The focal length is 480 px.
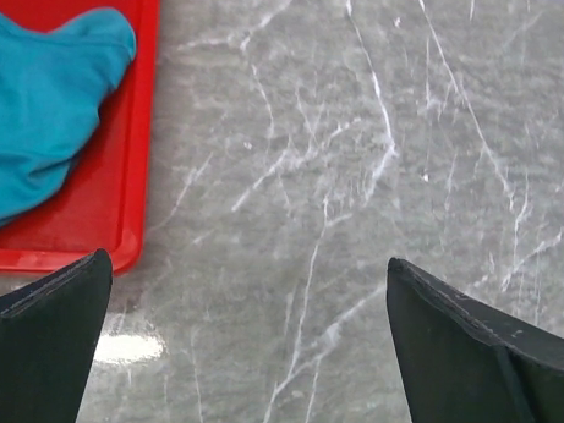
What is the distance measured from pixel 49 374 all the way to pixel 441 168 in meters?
0.440

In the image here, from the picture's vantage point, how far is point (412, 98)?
51.2cm

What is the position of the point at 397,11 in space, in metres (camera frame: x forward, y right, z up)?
(0.560, 0.134, 0.234)

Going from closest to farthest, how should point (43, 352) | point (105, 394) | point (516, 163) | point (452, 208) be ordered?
point (43, 352)
point (105, 394)
point (452, 208)
point (516, 163)

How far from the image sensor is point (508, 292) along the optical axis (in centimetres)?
44.7

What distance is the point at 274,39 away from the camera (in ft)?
1.623

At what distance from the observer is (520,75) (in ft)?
1.875

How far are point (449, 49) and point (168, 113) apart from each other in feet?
1.109

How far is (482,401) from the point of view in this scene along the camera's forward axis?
85 mm

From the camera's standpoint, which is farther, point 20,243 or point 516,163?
point 516,163

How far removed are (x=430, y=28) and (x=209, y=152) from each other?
1.049ft

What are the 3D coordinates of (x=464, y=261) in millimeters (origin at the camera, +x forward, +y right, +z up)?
(448, 168, -46)

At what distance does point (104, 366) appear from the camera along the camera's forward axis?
0.334 meters

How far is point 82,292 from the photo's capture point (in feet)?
0.411

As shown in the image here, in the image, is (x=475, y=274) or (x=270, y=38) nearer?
(x=475, y=274)

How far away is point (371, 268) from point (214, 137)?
0.181m

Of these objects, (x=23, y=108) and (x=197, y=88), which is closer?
(x=23, y=108)

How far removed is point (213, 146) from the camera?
1.398 ft

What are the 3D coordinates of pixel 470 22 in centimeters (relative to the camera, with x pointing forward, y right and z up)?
(58.6, 22.9, 23.1)

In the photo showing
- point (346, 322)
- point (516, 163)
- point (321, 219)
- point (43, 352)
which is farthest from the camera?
point (516, 163)

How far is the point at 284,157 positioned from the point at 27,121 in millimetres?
214

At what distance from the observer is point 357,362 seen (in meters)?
0.384

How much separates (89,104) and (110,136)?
0.040 meters
